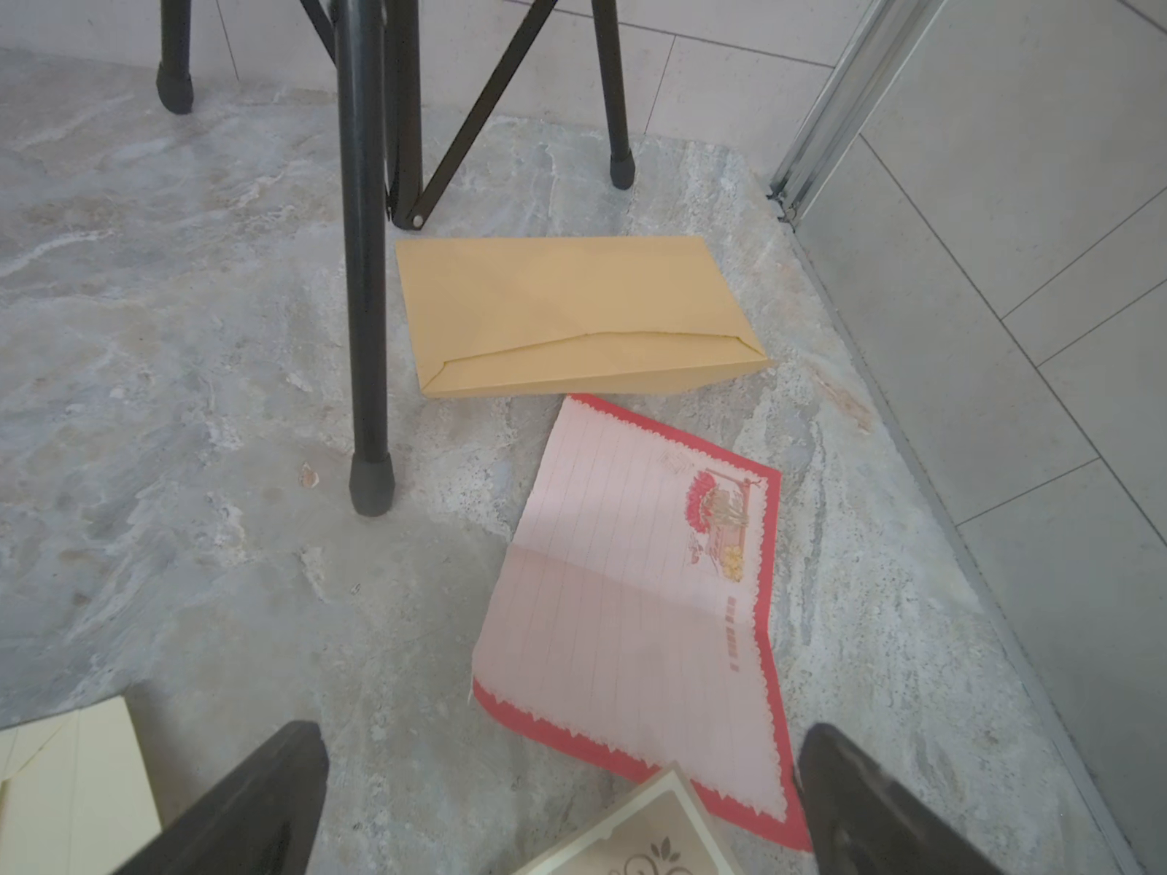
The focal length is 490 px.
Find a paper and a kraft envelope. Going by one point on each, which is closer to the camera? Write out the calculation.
Paper: pixel (621, 654), depth ≈ 21.3 cm
Kraft envelope: pixel (534, 314), depth ≈ 29.7 cm
Comparison: 21.3 < 29.7
Answer: paper
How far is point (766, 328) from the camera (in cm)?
35.0
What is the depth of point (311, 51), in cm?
34.6
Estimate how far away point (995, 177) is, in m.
0.288
